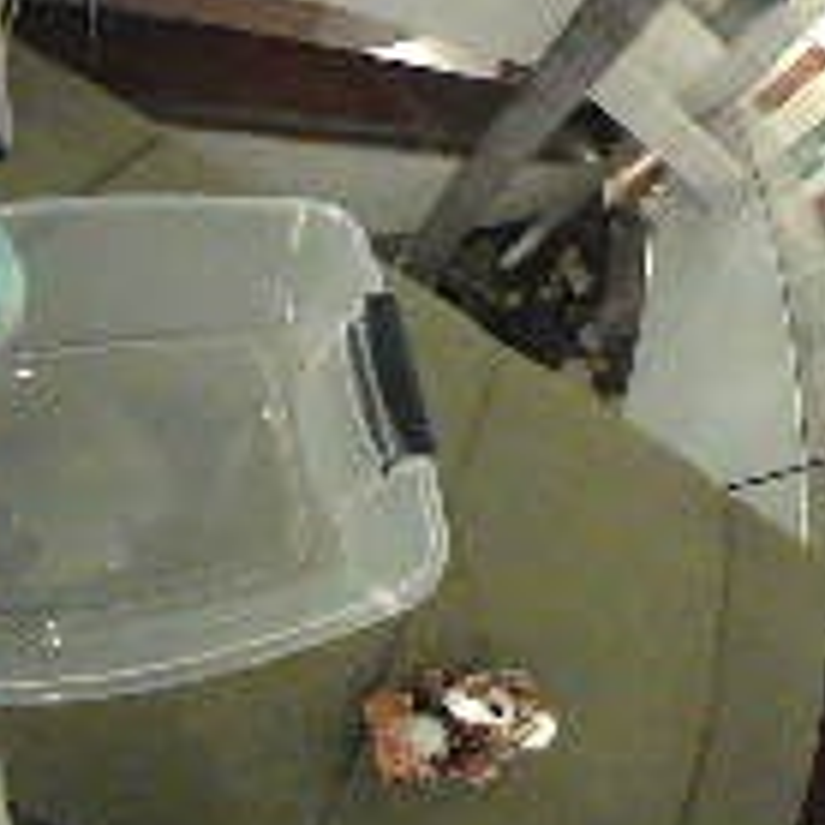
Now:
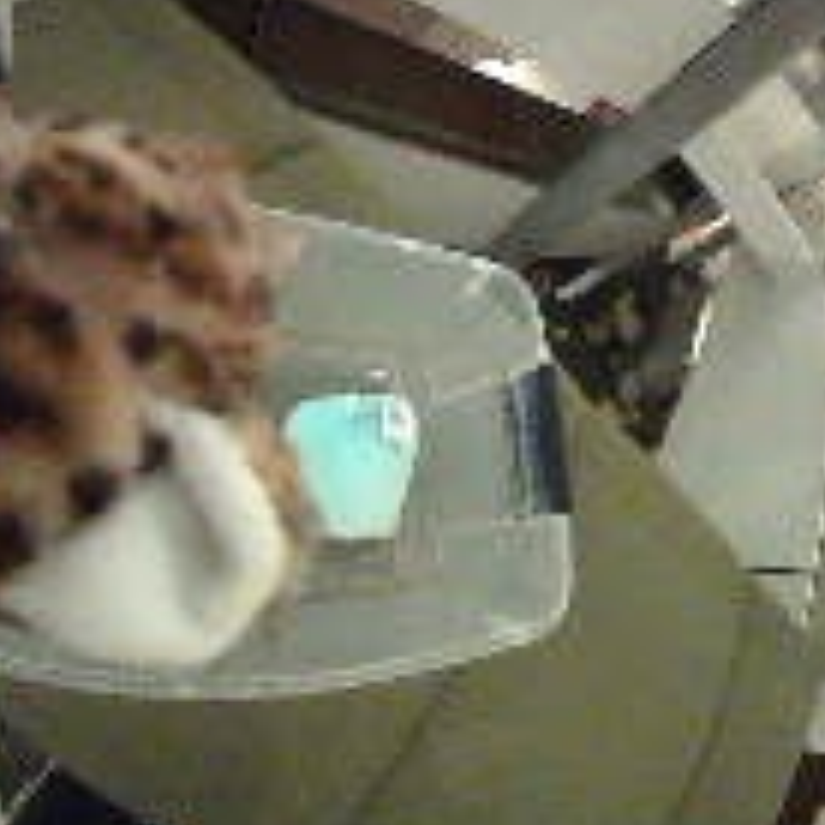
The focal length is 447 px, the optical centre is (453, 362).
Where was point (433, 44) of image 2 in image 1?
[332, 40]
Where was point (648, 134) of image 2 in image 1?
[556, 85]
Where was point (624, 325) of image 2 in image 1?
[573, 279]
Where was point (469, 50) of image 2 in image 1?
[368, 38]
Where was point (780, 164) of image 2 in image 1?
[693, 91]
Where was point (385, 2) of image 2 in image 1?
[268, 7]
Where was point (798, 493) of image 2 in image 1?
[769, 405]
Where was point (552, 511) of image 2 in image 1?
[411, 454]
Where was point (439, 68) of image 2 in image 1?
[343, 62]
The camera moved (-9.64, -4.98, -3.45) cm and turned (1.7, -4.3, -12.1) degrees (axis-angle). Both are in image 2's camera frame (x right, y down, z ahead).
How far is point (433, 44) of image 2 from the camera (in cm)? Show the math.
In image 1: (332, 40)
Lens distortion: too large to triangulate
Depth: about 358.7 cm
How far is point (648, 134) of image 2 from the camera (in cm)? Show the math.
In image 1: (556, 85)
Lens distortion: too large to triangulate
Depth: about 402.7 cm
